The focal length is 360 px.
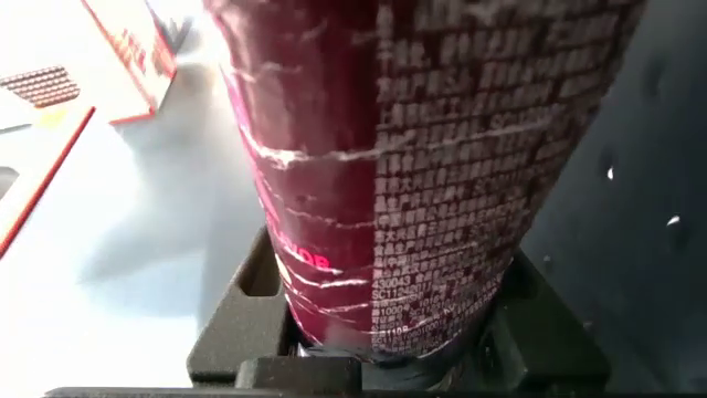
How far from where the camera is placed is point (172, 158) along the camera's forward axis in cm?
32.2

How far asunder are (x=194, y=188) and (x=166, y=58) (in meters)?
0.181

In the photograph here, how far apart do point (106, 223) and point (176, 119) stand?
0.139m

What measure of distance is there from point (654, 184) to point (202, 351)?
11.1 centimetres

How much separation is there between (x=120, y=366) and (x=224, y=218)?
0.107 m

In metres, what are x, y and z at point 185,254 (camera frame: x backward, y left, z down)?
(-0.241, 0.112, 0.038)

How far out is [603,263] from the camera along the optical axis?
110mm

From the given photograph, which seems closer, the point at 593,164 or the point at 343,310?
the point at 343,310

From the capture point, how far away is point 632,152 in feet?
0.309

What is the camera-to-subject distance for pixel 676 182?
0.082 metres

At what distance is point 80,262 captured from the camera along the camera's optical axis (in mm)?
249

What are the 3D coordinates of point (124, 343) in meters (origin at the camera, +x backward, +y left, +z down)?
(-0.203, 0.129, 0.082)

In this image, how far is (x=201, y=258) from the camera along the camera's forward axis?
23.7 centimetres

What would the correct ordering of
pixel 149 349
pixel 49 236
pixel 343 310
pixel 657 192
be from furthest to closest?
pixel 49 236 → pixel 149 349 → pixel 657 192 → pixel 343 310

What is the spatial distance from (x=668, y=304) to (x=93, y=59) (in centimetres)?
37.8

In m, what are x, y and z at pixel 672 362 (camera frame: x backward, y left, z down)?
(-0.093, -0.083, 0.043)

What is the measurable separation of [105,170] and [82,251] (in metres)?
0.095

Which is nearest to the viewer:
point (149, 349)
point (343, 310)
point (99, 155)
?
point (343, 310)

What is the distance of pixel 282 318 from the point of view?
79 millimetres

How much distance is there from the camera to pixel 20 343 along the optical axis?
212 millimetres

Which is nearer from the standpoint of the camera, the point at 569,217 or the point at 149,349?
the point at 569,217

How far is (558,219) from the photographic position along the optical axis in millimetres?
130

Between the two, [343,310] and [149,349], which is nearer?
[343,310]
